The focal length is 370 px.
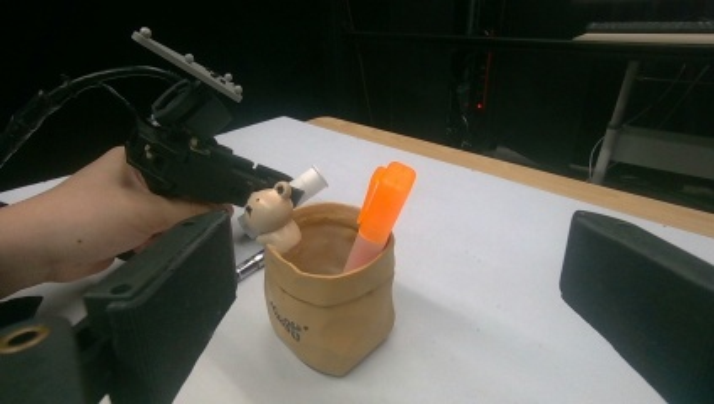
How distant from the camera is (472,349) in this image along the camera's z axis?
0.748 ft

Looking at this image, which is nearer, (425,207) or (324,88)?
(425,207)

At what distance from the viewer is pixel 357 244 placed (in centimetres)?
19.3

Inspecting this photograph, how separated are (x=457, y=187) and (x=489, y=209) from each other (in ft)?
0.189

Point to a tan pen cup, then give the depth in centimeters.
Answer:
[329,310], 18.7 centimeters

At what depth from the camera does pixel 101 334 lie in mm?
56

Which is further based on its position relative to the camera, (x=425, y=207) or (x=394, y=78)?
(x=394, y=78)

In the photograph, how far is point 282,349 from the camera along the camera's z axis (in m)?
0.233

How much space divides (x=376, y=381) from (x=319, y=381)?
33mm

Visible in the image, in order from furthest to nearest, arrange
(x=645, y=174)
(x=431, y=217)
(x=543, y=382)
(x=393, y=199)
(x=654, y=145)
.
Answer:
(x=645, y=174) > (x=654, y=145) > (x=431, y=217) > (x=543, y=382) > (x=393, y=199)

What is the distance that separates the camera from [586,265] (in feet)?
0.281

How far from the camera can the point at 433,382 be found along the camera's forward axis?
0.683 feet

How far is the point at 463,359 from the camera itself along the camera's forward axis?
0.222 meters

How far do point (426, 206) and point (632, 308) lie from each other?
1.032 feet

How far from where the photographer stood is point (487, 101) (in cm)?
202.7

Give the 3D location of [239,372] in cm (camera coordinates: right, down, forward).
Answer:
(-7.1, 10.3, 21.8)

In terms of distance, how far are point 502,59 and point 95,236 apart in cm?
200.8

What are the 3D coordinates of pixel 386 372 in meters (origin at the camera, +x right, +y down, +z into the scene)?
(0.017, 0.101, 0.215)
